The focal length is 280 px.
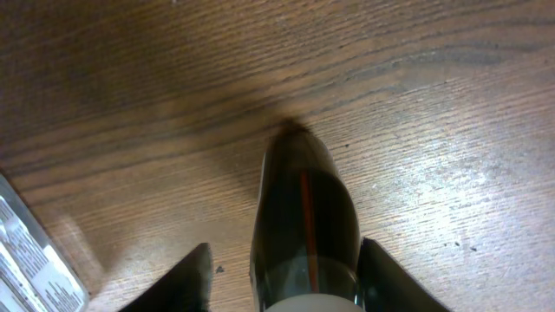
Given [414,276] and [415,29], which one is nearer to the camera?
[415,29]

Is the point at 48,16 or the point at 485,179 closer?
the point at 48,16

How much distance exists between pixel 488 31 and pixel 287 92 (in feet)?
0.306

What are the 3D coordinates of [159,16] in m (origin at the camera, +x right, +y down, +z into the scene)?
(-0.050, -0.060, 0.122)

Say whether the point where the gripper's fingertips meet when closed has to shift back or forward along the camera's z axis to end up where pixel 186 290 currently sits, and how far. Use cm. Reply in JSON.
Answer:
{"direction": "back", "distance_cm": 3.2}

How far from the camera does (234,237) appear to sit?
0.164m

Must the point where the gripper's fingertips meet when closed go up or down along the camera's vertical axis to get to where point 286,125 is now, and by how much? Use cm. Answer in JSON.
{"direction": "up", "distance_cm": 5.0}

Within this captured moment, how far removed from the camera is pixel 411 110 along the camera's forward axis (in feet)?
0.449

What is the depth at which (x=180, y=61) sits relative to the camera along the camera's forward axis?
0.129 metres

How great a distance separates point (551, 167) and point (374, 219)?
3.75 inches

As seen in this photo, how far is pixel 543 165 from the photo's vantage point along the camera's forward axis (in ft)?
0.482

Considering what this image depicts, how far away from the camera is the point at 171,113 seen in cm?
13.7

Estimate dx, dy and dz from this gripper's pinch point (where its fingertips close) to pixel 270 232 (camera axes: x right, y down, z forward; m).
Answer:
(-0.001, -0.013, -0.017)

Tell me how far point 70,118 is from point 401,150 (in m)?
0.167

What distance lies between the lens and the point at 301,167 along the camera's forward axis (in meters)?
0.092

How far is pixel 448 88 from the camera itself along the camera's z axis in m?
0.133

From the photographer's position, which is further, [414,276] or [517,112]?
[414,276]

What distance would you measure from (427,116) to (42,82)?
0.187 meters

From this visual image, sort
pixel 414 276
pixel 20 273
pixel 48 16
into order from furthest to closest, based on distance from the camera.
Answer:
pixel 414 276 → pixel 20 273 → pixel 48 16

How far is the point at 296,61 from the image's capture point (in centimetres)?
12.9

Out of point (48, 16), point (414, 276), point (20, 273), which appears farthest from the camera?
point (414, 276)

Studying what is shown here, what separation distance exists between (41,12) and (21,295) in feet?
0.451

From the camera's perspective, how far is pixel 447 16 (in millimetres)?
122

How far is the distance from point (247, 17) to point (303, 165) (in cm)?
7.2

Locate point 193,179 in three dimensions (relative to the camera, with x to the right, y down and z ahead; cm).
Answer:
(-4.3, 1.3, 15.0)

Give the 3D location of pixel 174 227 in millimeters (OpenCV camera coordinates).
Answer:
(-58, 42, 161)

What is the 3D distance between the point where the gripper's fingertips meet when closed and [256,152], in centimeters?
6.2
